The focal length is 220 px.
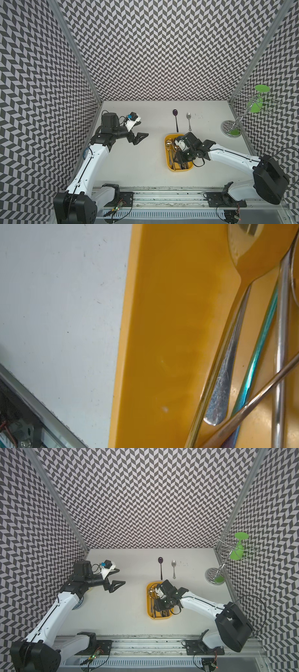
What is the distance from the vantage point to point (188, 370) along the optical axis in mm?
150

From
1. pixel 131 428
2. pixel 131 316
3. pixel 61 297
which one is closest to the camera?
pixel 131 316

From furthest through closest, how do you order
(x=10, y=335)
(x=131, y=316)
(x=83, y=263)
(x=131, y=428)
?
(x=10, y=335) → (x=83, y=263) → (x=131, y=428) → (x=131, y=316)

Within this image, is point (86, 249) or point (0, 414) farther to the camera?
point (0, 414)

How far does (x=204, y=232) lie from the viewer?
118mm

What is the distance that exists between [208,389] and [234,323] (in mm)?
44

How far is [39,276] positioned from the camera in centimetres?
27.8

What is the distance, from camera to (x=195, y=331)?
14.0 centimetres

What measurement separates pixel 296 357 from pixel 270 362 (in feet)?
0.055

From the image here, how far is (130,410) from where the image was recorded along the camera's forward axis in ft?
0.428

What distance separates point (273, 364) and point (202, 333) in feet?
0.160

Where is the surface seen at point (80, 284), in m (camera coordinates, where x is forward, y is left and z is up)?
(0.233, 0.062, 0.044)

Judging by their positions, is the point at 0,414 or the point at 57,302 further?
the point at 0,414

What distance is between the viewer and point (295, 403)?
0.368 ft

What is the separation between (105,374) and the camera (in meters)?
0.223

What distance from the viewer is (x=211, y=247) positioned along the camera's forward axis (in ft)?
0.407

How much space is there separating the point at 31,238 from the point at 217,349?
0.786 ft

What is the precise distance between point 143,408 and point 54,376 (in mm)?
181

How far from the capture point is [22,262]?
29.6cm

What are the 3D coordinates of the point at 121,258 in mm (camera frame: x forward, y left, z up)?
(194, 20, 57)

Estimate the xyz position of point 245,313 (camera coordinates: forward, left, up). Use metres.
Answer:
(0.127, -0.059, 0.013)

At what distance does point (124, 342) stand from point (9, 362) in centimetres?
29.7
